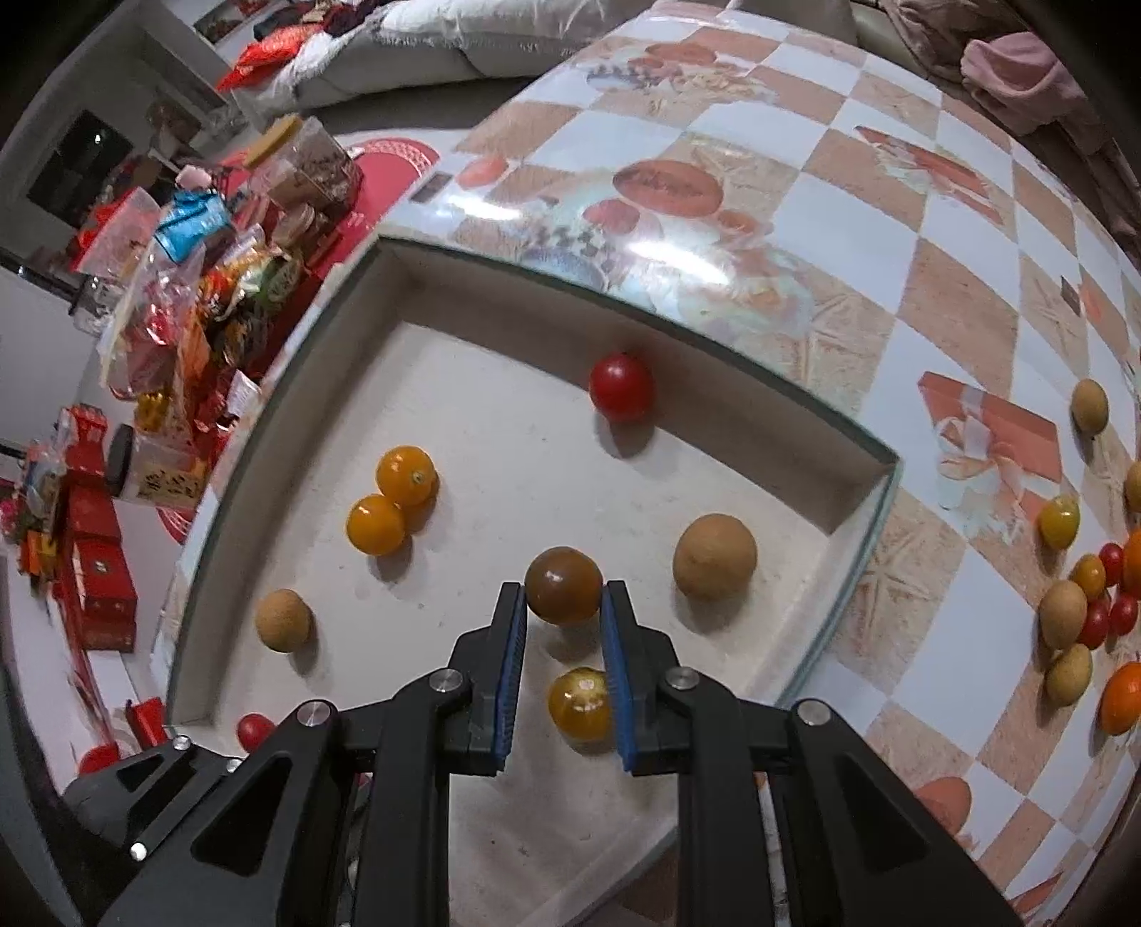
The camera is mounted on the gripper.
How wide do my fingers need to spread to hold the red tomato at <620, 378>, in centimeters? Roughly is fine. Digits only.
2
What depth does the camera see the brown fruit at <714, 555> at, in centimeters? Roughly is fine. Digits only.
11
